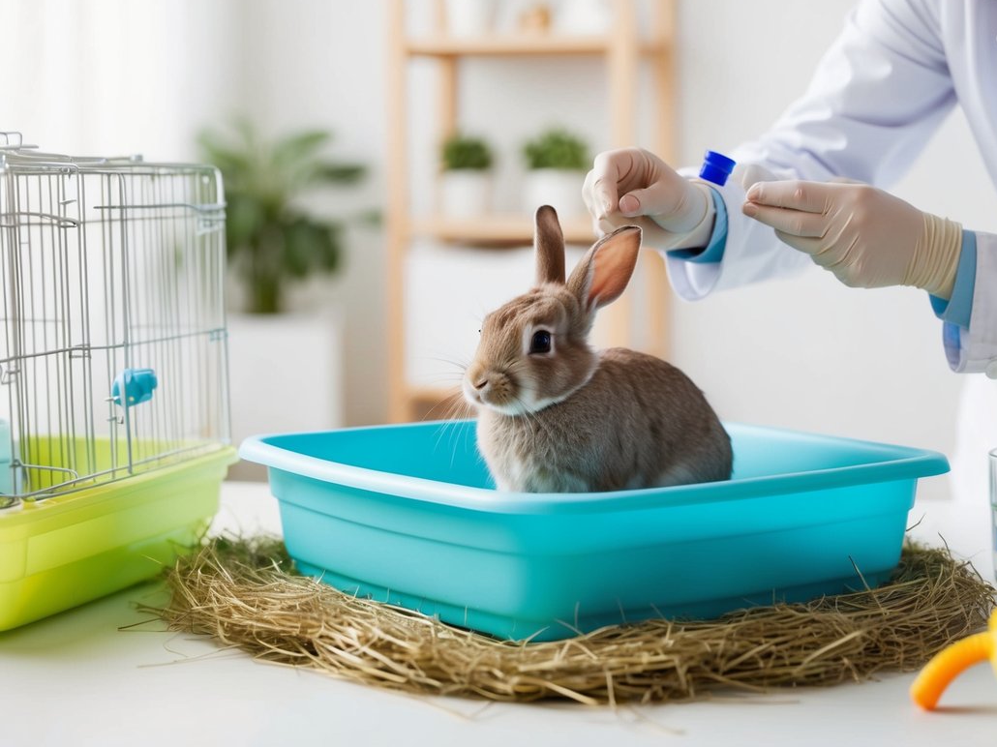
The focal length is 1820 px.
In this photo, of the latex glove seen at (x=860, y=232) and the blue plastic litter tray seen at (x=586, y=544), the more distant one is the latex glove.
How much farther the white plant pot seen at (x=283, y=376) is than the hay seen at (x=585, y=662) from the camera: 187cm.
The distance between the lens and point (x=430, y=522) is 110cm.
Between point (x=975, y=57) and point (x=364, y=102), the lens is nearest to point (x=975, y=57).
As the crow flies, the hay seen at (x=585, y=662) to the blue plastic litter tray seen at (x=586, y=544) is 7cm.
